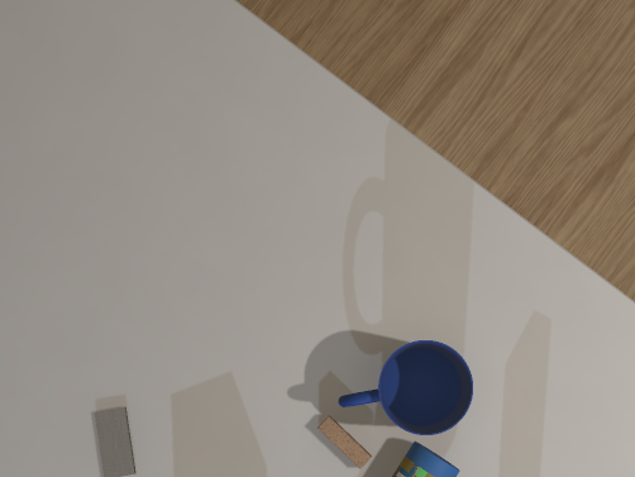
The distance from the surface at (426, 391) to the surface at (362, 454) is 0.081 metres.
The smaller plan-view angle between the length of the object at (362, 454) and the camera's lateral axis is 44°.
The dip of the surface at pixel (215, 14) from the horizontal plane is 0°.
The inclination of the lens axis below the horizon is 80°.
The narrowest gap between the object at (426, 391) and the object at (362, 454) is 0.023 metres.
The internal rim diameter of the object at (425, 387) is 0.075 metres.
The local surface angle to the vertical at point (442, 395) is 90°.
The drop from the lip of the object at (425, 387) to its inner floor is 0.076 metres.
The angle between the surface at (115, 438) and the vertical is 90°.
